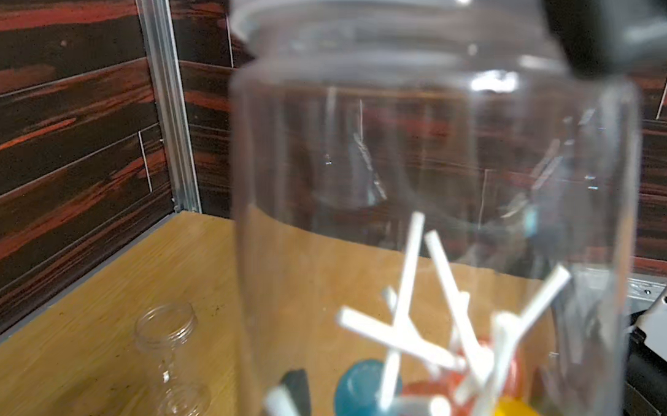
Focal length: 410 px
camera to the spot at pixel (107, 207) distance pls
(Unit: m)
roughly 0.741m
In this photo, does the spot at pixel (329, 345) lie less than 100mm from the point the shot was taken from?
yes
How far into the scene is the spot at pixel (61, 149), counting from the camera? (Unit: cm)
roughly 65.2cm
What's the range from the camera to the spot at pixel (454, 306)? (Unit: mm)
roughly 62mm
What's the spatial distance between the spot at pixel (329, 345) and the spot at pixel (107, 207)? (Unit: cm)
roughly 76.1cm
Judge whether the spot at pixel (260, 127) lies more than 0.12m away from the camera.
no
